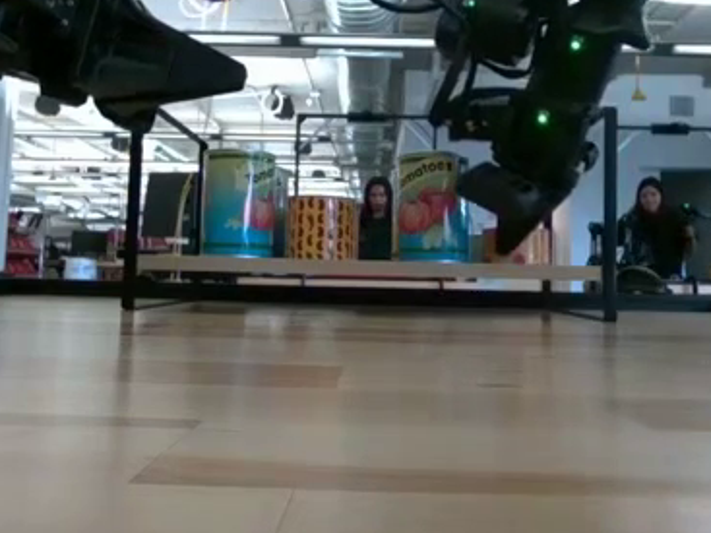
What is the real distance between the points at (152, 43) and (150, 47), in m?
0.002
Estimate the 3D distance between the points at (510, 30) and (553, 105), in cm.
6.4
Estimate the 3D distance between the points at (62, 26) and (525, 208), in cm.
30.3
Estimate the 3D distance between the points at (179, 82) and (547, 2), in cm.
30.6
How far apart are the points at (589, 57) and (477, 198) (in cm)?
12.7
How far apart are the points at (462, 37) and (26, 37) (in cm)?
30.9
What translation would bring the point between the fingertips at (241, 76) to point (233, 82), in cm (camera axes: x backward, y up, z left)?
0.5, -0.4, 0.3
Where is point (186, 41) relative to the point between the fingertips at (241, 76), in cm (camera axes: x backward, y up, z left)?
1.1, 1.5, 2.5
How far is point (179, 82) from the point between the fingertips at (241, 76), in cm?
3.1
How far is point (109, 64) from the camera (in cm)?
30.4
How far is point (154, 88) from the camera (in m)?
0.311
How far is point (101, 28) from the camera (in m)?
0.300
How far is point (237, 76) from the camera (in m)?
0.321
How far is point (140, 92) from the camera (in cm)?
31.6
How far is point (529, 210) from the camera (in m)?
0.441
